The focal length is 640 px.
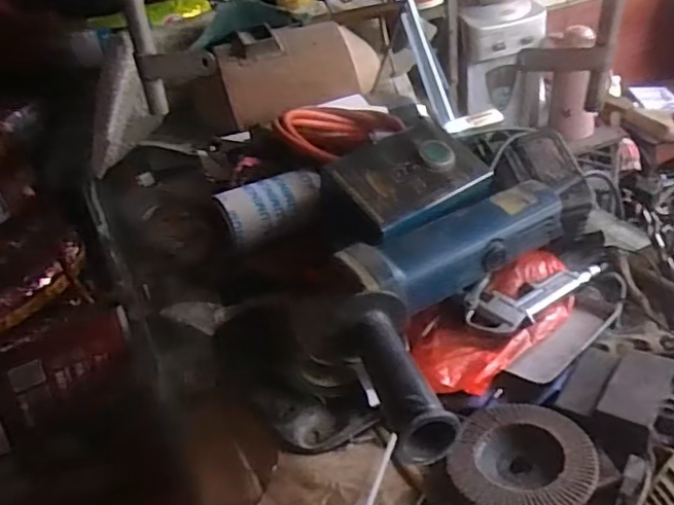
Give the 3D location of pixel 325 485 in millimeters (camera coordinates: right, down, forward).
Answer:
(-7, 166, 454)

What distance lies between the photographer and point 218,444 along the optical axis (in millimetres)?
516

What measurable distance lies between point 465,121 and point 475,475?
0.414 m

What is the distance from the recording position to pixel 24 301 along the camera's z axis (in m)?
1.213

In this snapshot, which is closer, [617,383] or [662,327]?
[617,383]

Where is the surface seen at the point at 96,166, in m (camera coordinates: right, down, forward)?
(-0.364, -0.132, 0.989)

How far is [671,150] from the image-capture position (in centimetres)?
220.8

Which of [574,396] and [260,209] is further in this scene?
[260,209]

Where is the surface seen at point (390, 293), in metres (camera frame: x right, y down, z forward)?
(0.042, 0.032, 0.492)

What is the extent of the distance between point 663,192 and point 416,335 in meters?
2.191

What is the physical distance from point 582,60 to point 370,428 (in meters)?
0.514

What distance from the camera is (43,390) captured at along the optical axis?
1014mm

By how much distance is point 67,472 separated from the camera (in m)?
1.391

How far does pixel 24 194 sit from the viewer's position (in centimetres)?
124.2

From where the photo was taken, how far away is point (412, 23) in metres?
1.156

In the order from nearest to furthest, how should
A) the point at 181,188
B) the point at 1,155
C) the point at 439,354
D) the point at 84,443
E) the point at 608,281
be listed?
the point at 439,354 → the point at 608,281 → the point at 181,188 → the point at 1,155 → the point at 84,443

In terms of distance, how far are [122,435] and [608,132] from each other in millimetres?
1713

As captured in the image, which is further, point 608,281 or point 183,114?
point 183,114

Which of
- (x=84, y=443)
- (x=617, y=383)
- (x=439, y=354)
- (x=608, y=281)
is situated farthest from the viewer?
(x=84, y=443)

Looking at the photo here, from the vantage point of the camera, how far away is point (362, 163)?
0.587 meters

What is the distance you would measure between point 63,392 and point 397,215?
0.714 meters

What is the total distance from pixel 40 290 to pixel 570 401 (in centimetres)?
104.0

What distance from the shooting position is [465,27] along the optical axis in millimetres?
1859
